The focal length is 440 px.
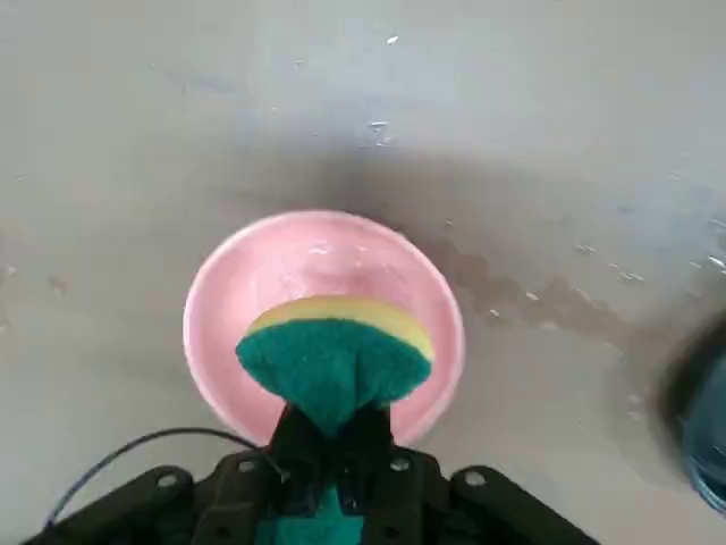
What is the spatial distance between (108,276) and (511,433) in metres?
0.273

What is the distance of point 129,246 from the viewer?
0.256 m

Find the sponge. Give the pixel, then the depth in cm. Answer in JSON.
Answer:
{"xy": [334, 357], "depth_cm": 13.3}

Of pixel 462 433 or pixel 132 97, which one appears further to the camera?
pixel 462 433

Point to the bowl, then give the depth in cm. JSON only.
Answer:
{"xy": [221, 291], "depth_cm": 23.0}

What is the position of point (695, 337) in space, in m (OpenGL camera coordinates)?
(0.200, -0.037, -0.264)

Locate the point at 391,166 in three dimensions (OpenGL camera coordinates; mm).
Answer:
(14, 60, -236)

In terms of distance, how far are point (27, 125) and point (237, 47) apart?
12.4 centimetres

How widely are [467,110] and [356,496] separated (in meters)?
0.191

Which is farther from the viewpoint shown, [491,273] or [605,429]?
[605,429]

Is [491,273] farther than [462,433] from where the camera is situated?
No

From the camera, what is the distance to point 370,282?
23.8 centimetres

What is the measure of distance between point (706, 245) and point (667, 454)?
0.145 m

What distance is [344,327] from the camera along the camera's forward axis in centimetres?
13.3

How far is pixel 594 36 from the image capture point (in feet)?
0.698

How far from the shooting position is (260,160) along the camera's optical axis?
23.7cm

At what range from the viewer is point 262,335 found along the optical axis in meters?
0.134

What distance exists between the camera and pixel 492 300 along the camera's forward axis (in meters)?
0.260

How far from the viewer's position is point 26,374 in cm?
28.7
